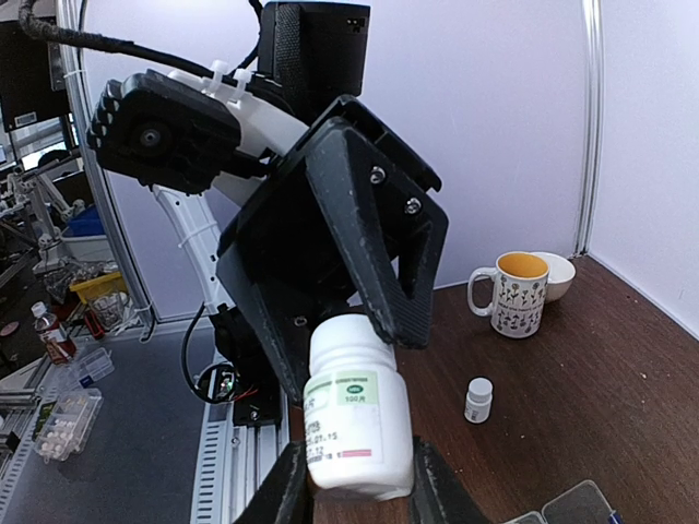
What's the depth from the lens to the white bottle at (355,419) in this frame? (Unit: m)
About 0.081 meters.
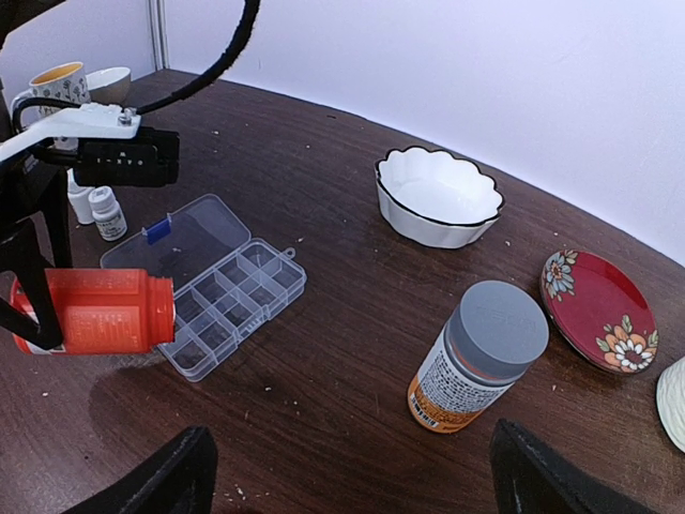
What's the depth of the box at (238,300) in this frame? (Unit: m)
About 0.276 meters.
